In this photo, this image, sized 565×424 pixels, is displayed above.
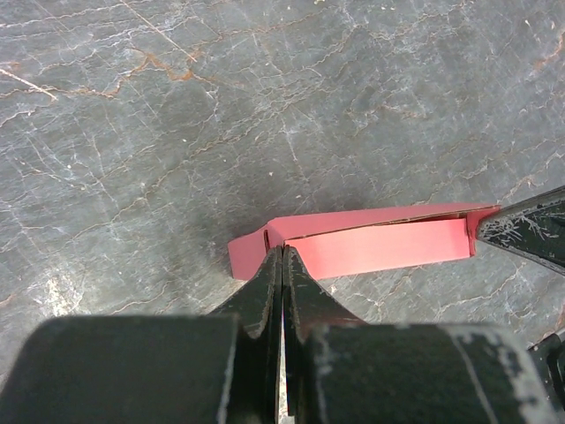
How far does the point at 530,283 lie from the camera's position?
1.114ft

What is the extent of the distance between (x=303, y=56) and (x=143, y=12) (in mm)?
116

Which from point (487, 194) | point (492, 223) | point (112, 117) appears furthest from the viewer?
point (487, 194)

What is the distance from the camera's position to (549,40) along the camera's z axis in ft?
1.306

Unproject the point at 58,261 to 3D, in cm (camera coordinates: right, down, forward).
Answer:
(-13.0, 2.7, 19.4)

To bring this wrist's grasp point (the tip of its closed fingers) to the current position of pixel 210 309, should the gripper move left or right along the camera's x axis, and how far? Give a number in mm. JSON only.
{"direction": "left", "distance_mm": 47}

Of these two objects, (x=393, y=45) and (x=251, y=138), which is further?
(x=393, y=45)

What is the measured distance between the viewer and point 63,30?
20.7cm

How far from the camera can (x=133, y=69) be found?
22.0 centimetres

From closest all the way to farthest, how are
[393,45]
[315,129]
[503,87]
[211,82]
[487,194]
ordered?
[211,82] < [315,129] < [393,45] < [487,194] < [503,87]

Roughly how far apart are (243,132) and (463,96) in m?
0.226

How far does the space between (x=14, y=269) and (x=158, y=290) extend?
0.075 metres

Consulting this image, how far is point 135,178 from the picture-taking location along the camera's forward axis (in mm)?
214

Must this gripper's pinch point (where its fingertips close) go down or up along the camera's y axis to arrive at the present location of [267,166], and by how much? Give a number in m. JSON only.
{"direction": "up", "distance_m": 0.053}

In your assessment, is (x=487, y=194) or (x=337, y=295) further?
(x=487, y=194)

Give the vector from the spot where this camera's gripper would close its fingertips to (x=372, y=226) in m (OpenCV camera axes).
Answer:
(0.044, -0.013, 0.022)

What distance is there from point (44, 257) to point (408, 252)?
20.0 cm

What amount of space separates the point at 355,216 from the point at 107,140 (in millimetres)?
156

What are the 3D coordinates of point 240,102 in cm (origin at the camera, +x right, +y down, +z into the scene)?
(-3.4, -7.9, 24.5)

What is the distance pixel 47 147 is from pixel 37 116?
1.9cm

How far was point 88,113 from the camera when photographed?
0.682ft

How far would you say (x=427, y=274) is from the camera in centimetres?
29.2

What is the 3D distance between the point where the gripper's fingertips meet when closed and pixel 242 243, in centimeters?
5.3

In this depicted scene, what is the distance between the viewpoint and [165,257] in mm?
215

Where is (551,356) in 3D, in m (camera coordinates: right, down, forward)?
(0.258, 0.141, 0.336)

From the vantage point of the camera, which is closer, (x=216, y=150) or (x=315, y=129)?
(x=216, y=150)

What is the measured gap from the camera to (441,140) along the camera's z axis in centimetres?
31.5
